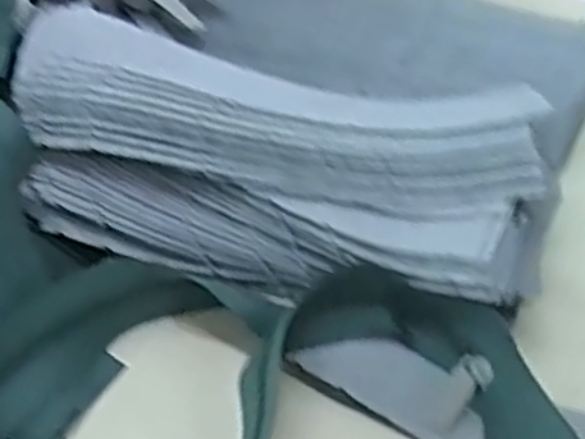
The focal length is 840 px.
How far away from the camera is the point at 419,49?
448 mm

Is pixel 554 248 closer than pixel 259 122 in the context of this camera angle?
No

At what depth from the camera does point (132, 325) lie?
1.169 feet

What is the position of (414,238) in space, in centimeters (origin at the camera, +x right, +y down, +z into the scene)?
(5.0, 0.8, 34.5)

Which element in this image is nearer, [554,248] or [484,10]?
[554,248]

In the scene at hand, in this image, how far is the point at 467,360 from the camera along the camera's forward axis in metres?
0.333

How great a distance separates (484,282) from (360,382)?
0.064 m

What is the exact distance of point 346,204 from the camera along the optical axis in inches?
13.97

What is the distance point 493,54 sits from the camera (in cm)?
44.8

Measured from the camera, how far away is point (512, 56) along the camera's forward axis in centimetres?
44.5

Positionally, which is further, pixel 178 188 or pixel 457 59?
pixel 457 59

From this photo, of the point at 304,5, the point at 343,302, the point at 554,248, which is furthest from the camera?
the point at 304,5

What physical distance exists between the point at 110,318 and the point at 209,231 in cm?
5.7

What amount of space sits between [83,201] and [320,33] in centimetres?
16.2

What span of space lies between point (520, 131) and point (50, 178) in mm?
205

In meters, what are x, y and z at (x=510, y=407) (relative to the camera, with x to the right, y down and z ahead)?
(0.082, 0.071, 0.318)

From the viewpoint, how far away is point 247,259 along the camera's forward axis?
36.9 centimetres

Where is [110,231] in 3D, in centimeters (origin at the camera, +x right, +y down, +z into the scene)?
(-8.1, 0.5, 36.9)

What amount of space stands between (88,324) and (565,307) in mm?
211

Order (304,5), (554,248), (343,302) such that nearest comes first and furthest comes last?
(343,302)
(554,248)
(304,5)

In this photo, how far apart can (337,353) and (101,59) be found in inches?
6.22

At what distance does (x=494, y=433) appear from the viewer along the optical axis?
12.71 inches

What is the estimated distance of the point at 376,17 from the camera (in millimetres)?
464
